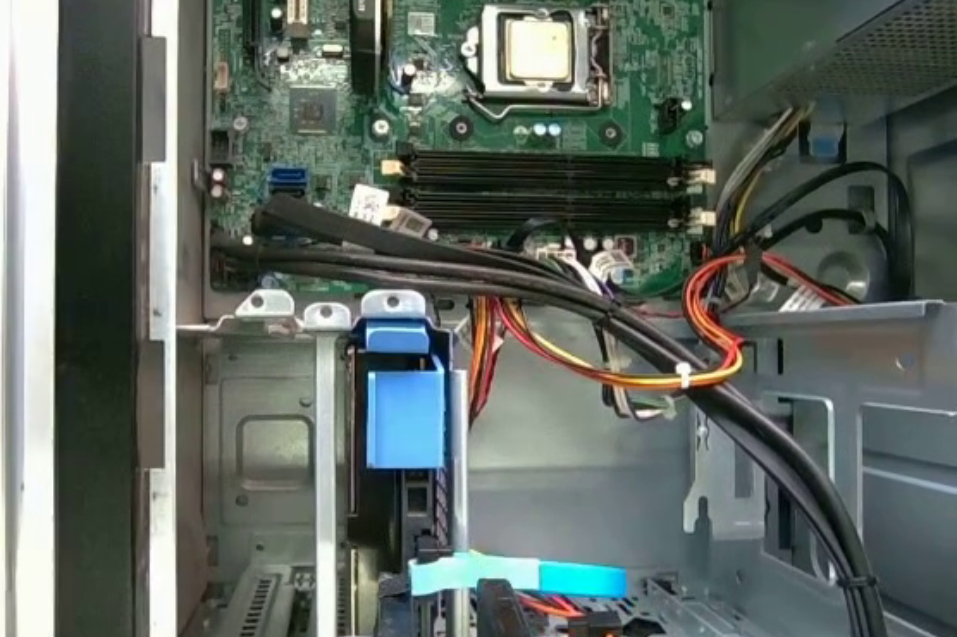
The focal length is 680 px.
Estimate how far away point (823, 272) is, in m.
0.36
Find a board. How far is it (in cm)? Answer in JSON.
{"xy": [290, 109], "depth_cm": 32.3}
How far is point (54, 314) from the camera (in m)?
0.16
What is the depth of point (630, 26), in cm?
33.9
